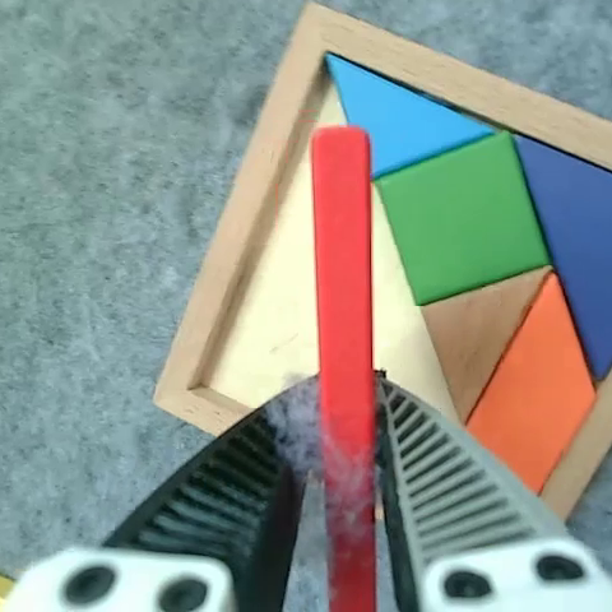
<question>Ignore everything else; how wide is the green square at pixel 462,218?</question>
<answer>approx. 1.3 inches</answer>
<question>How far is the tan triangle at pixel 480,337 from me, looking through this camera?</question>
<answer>approx. 5.6 inches</answer>
